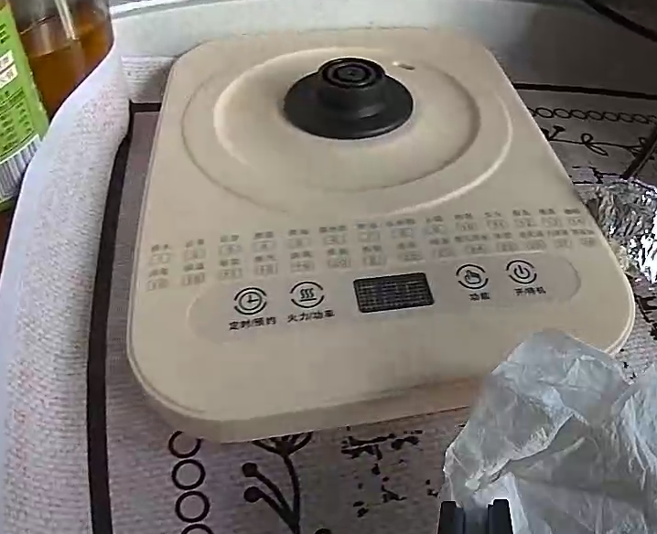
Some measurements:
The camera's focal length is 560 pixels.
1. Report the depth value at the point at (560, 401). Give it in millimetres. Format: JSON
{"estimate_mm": 124}
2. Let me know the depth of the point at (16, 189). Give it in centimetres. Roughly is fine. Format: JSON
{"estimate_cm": 21}
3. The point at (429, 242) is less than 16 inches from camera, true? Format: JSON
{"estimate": true}
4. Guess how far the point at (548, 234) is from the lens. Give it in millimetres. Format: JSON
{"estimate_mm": 196}
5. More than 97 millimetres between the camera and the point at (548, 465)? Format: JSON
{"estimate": true}
